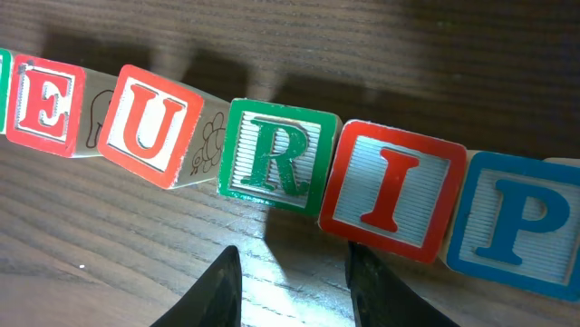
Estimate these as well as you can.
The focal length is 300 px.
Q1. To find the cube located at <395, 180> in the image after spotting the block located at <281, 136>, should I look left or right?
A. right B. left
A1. A

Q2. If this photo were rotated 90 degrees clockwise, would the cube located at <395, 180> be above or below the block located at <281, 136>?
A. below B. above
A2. A

